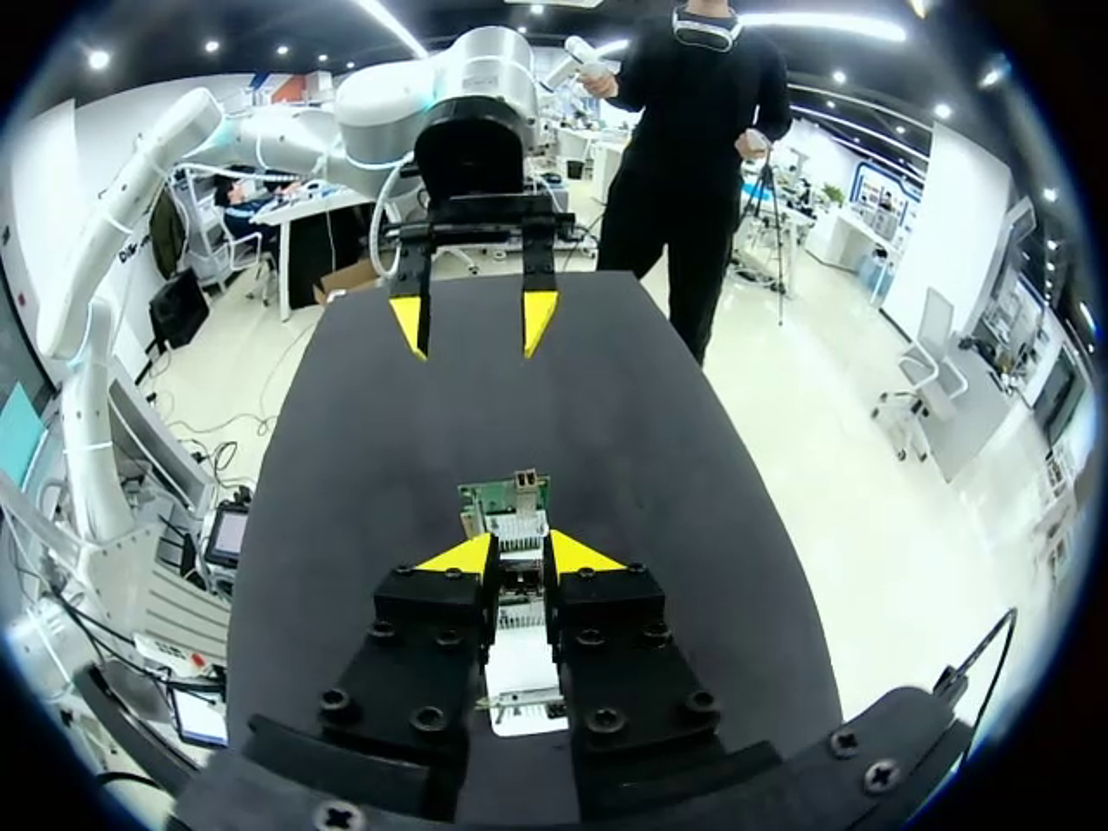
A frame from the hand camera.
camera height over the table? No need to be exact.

37 cm

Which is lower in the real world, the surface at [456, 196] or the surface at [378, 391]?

The surface at [378, 391]

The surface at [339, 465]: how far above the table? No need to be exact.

0 cm

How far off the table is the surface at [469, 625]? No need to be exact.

28 cm

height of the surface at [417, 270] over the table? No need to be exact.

26 cm

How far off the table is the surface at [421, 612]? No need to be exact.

28 cm

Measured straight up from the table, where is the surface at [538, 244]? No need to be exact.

27 cm

